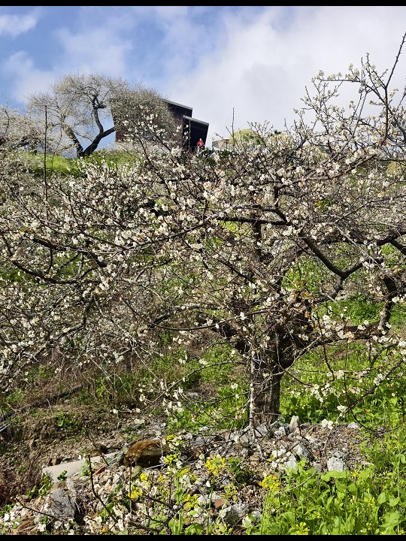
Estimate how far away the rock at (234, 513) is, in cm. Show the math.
Edges: (220, 512), (248, 512)
True span ≈ 23.5 cm
Span in the image = 248 - 220 = 28 px
Focal length ≈ 410 px
Depth = focal length * true span / span in the image = 410 * 23.5 / 28 = 344.1 cm
